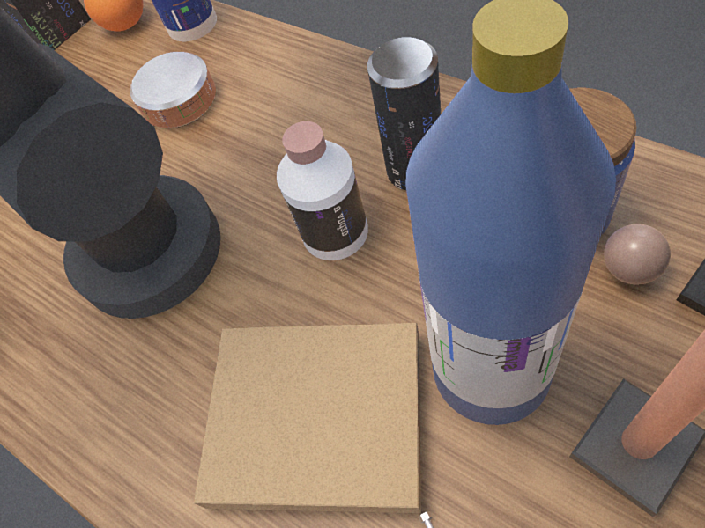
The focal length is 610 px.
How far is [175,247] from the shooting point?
1.721ft

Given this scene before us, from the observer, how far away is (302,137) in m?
0.44

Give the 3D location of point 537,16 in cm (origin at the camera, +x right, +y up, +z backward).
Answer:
(6.0, 8.0, -19.8)

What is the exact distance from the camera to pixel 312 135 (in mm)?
440

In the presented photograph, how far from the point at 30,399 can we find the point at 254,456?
8.57 inches

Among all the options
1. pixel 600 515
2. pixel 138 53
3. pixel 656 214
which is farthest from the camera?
pixel 138 53

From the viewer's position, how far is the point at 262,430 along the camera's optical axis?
0.44m

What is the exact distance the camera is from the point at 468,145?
0.23 metres

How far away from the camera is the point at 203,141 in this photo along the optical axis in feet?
2.08

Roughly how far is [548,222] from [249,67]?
0.53 meters

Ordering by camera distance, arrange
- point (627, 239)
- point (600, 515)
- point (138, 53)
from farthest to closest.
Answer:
point (138, 53)
point (627, 239)
point (600, 515)

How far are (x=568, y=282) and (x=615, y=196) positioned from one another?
216 mm

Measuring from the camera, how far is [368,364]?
0.45 metres

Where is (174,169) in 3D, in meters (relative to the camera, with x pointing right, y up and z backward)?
(-0.180, 0.096, -0.620)

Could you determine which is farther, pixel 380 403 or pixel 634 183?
pixel 634 183

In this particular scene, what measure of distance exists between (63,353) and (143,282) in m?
0.10

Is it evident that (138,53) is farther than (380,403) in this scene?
Yes

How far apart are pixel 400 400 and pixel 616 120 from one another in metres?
0.25

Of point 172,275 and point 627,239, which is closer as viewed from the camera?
point 627,239

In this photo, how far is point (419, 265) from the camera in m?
0.30

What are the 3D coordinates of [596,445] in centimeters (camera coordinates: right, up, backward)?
(16.3, -12.1, -40.8)

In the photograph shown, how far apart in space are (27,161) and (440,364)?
28.4 cm

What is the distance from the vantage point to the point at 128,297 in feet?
1.66
